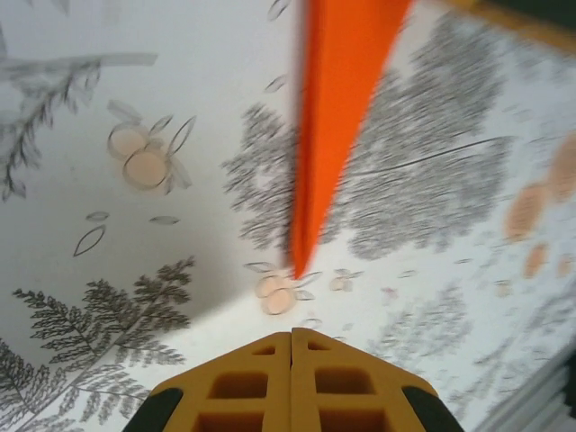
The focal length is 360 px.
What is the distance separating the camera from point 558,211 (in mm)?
196

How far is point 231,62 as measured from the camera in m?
0.090

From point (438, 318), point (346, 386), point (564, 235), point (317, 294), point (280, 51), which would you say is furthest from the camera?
point (564, 235)

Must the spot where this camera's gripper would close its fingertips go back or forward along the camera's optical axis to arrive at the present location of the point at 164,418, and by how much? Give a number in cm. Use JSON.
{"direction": "back", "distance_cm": 3.8}

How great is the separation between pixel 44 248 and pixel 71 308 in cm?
1.7

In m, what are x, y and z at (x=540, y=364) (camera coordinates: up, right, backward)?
(-0.104, 0.179, -0.245)

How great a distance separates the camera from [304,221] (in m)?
0.111

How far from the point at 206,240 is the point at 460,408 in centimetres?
19.3

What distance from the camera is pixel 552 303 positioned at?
226 millimetres

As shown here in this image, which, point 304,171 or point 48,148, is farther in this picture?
point 304,171

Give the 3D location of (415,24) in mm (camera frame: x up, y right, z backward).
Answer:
(62, 43, -114)

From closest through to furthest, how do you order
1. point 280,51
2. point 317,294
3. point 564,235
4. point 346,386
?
1. point 346,386
2. point 280,51
3. point 317,294
4. point 564,235

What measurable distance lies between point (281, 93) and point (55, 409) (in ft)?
0.341

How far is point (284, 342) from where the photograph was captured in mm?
82

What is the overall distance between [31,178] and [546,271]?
253 mm

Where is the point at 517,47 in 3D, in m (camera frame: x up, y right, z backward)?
(0.068, 0.094, -0.141)

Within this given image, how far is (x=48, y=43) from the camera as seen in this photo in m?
0.071

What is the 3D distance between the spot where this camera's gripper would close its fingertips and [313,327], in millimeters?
37

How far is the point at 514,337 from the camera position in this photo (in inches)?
8.37

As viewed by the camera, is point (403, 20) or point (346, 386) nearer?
point (346, 386)

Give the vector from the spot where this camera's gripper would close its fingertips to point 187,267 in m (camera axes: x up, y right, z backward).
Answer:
(0.020, -0.029, -0.006)

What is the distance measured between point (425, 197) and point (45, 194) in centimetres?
12.5

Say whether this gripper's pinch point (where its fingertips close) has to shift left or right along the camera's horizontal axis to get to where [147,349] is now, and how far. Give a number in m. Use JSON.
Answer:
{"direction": "left", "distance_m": 0.041}

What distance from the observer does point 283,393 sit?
0.061 m

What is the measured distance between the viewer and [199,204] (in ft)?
0.315

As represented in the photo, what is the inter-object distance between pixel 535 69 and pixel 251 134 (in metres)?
0.135
